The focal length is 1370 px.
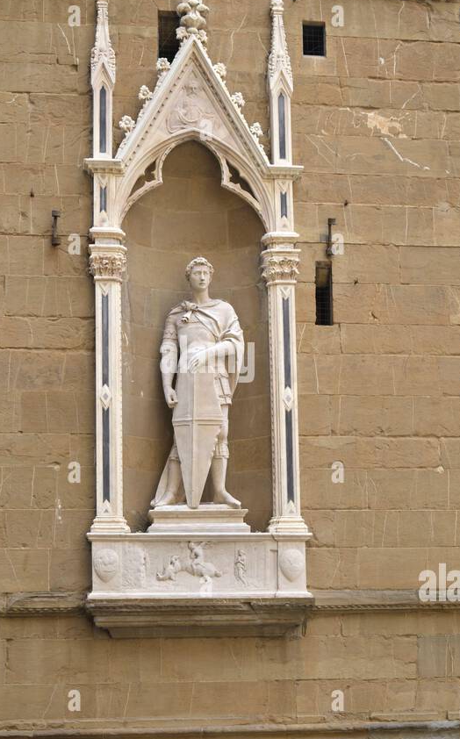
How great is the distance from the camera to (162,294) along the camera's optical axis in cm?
1299

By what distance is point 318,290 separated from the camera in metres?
12.9

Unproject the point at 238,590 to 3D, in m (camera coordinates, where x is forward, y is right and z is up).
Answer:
(12.00, 0.07, -1.95)

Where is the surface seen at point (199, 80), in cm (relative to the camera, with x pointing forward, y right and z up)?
(1288, -28, 271)

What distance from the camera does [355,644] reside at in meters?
12.2

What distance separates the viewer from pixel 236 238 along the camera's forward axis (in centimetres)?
1314

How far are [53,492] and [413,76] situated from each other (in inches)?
209

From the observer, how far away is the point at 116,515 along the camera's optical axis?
39.4 feet

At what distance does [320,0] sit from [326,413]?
159 inches

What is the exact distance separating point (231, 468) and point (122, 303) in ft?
6.07

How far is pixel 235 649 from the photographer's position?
12.0 m

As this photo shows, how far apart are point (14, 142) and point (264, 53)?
100 inches

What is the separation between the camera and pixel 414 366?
1279 cm

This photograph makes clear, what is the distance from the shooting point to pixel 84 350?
12307 mm

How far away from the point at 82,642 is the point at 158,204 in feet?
13.8

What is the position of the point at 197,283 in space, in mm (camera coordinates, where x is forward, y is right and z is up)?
(12611, -304, 789)

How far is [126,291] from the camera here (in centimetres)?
1276

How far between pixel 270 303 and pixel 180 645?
3.22 m
